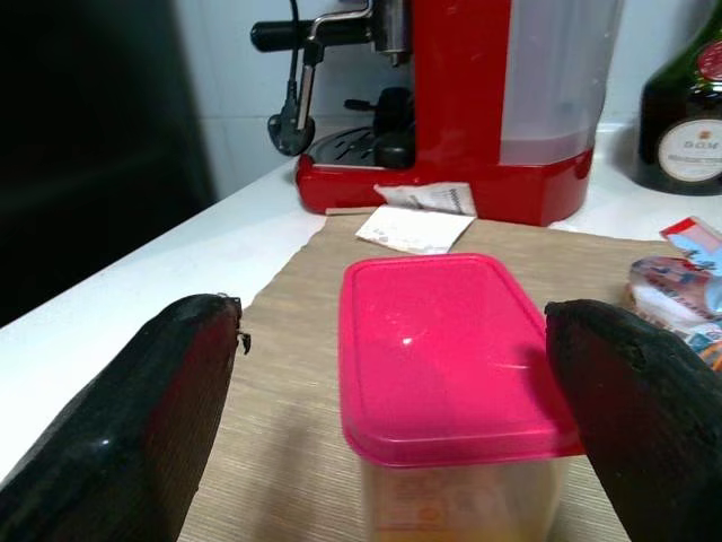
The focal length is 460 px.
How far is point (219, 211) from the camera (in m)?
0.435
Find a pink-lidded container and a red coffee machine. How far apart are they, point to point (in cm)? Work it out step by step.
Pink-lidded container: at (459, 428), depth ≈ 10.3 cm
Red coffee machine: at (498, 121), depth ≈ 32.9 cm
Difference in the image plane ≈ 16.2 cm
Depth difference = 32.9 − 10.3 = 22.6 cm
Total distance = √(difference in the image plane² + depth difference²) = √(16.2² + 22.6²) = 27.8 cm
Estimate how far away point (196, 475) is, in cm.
7.7
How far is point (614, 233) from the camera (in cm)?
34.6
